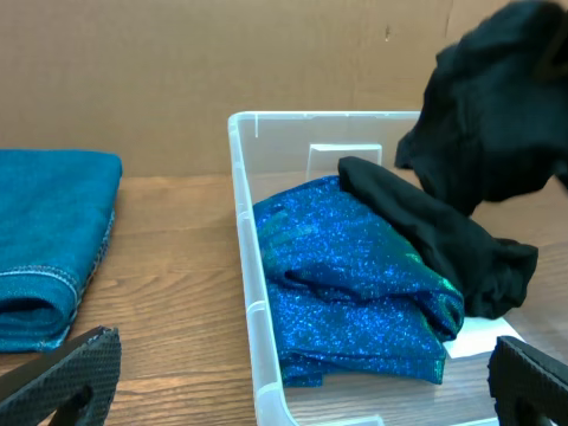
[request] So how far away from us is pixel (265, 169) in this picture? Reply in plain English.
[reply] In camera coordinates, pixel (265, 169) has a depth of 45.2 centimetres.
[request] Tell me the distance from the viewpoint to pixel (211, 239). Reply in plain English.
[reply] Pixel (211, 239) is at a depth of 45.0 centimetres.
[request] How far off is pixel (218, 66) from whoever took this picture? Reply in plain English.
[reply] The depth of pixel (218, 66) is 54.4 centimetres.
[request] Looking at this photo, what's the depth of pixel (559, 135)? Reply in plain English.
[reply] Pixel (559, 135) appears at a camera distance of 26.0 centimetres.
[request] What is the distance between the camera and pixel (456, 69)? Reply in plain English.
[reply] The range from the camera to pixel (456, 69) is 29.8 centimetres.
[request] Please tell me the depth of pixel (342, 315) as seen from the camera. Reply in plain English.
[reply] The range from the camera to pixel (342, 315) is 27.7 centimetres.
